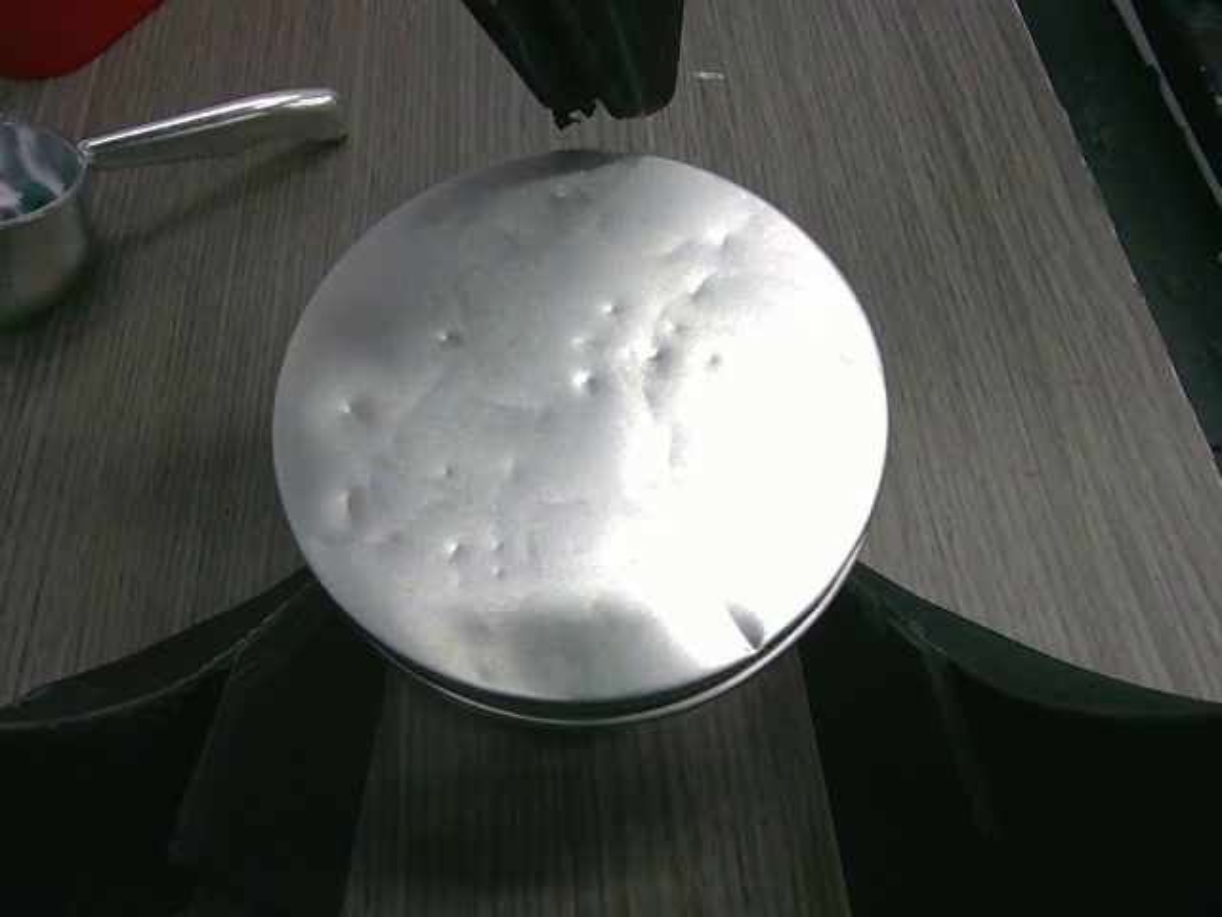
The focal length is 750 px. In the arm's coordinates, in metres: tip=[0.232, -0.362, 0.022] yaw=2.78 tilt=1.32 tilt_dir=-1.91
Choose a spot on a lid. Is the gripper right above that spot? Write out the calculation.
Lid: pixel (579, 430)
Going straight down, the gripper lands at: (596, 554)
Error right in the image ≈ 0.004 m
Error up in the image ≈ -0.003 m
Image right, in the arm's axes = (cos(yaw), sin(yaw)) = (cos(2.78), sin(2.78)) = (-0.935, 0.354)
Image up, in the arm's axes = (-sin(yaw), cos(yaw)) = (-0.354, -0.935)
Move = error right · image right + error up · image up = 0.004 · (-0.935, 0.354) + (-0.003) · (-0.354, -0.935) = (-0.003, 0.004) m
Goal = tip + move = (0.232, -0.362) + (-0.003, 0.004) = (0.229, -0.358) m
Length of the move = √((-0.003)² + 0.004²) = 0.005 m
Lined up (within 0.02 m)? 0.005 < 0.02, so yes
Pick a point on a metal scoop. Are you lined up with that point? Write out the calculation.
Metal scoop: pixel (44, 167)
Going straight down, the gripper lands at: (596, 554)
Error right in the image ≈ -0.138 m
Error up in the image ≈ 0.099 m
Image right, in the arm's axes = (cos(yaw), sin(yaw)) = (cos(2.78), sin(2.78)) = (-0.935, 0.354)
Image up, in the arm's axes = (-sin(yaw), cos(yaw)) = (-0.354, -0.935)
Move = error right · image right + error up · image up = -0.138 · (-0.935, 0.354) + 0.099 · (-0.354, -0.935) = (0.094, -0.141) m
Goal = tip + move = (0.232, -0.362) + (0.094, -0.141) = (0.326, -0.503) m
Length of the move = √(0.094² + (-0.141)²) = 0.169 m
Lined up (within 0.02 m)? 0.169 ≥ 0.02, so no
